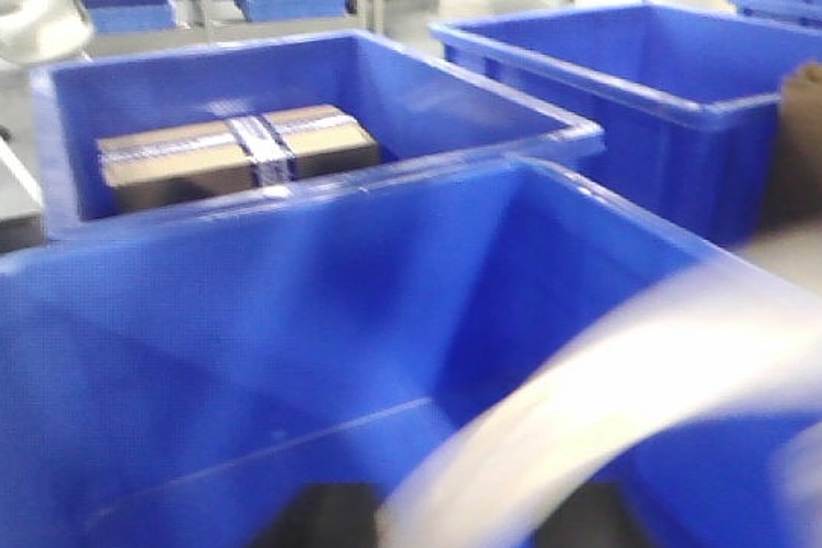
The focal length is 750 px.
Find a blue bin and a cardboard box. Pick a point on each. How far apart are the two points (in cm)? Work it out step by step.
Blue bin: pixel (666, 122), depth: about 61.2 cm
Cardboard box: pixel (186, 163), depth: about 75.9 cm
Difference in the image plane: about 44.0 cm
Depth difference = 75.9 - 61.2 = 14.7 cm
Distance = sqrt(difference in the image plane^2 + depth difference^2) = sqrt(44.0^2 + 14.7^2) = 46.4 cm
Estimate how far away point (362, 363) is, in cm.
49.4
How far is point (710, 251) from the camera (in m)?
0.366
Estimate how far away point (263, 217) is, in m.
0.421
